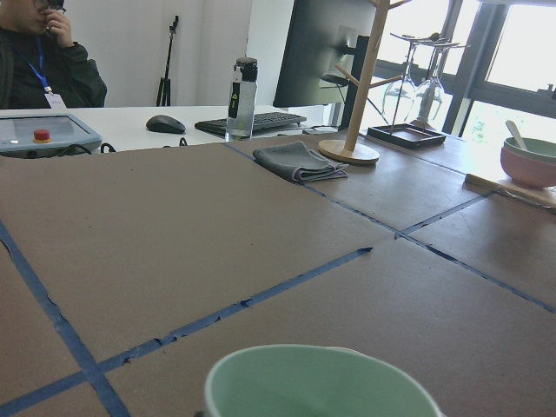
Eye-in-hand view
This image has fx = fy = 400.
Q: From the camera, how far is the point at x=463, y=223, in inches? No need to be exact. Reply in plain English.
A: In camera coordinates, the point at x=463, y=223 has a depth of 23 inches.
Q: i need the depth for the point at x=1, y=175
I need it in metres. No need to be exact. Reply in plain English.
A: The range from the camera to the point at x=1, y=175 is 0.50 metres.
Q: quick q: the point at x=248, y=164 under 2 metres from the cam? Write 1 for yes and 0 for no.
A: 1
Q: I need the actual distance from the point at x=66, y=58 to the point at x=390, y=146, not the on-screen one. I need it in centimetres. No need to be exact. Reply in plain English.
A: The segment joining the point at x=66, y=58 and the point at x=390, y=146 has a length of 122 centimetres.
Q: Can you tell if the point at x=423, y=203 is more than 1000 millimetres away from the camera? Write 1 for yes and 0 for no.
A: 0
